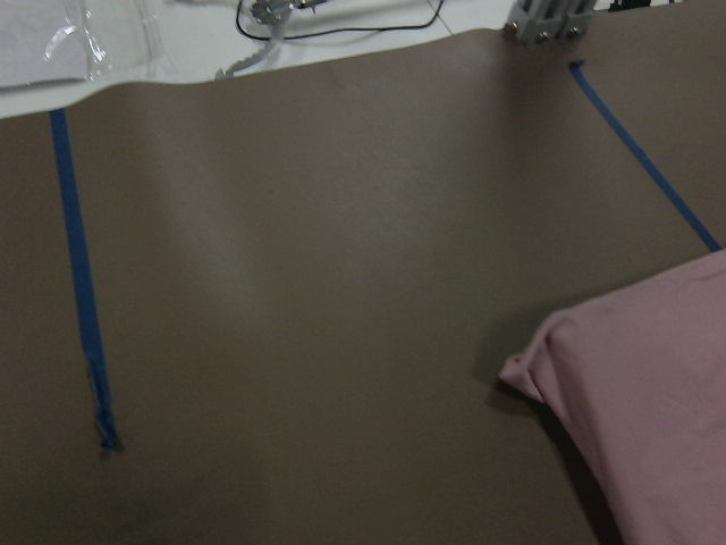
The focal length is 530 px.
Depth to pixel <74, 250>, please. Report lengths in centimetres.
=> ~31.3 centimetres
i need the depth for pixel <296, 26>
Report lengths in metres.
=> ~0.604 metres
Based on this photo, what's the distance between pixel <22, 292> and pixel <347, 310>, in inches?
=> ~7.2 inches
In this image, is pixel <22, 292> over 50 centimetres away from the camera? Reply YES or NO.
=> NO
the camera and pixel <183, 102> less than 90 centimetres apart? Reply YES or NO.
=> YES
